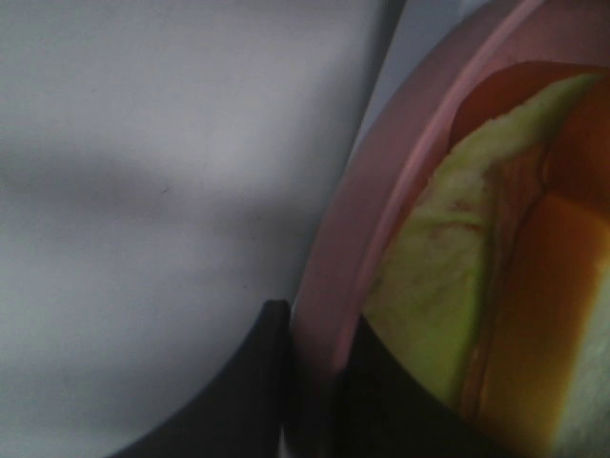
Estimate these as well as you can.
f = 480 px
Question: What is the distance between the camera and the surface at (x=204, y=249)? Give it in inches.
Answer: about 7.0 in

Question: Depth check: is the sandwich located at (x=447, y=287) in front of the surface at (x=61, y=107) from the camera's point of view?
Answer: yes

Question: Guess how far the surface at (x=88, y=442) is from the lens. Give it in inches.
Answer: about 7.0 in

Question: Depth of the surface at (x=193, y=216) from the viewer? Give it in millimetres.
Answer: about 173 mm

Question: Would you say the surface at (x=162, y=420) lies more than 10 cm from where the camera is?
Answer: yes

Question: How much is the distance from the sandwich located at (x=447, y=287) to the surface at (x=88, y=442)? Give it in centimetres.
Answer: about 15.0 cm

